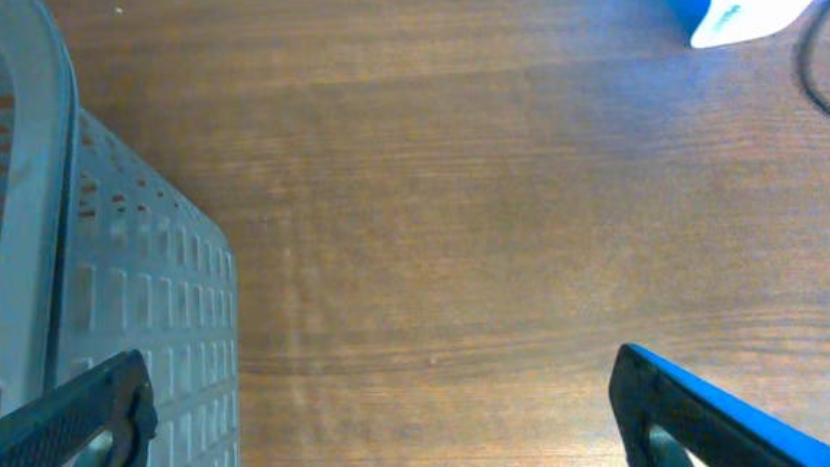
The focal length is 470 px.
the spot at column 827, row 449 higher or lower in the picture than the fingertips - Lower.
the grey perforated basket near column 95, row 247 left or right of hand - Left.
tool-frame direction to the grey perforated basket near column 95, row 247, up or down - Down.
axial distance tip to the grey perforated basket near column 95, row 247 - 9.3 cm.
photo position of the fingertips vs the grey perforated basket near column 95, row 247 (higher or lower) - Lower.
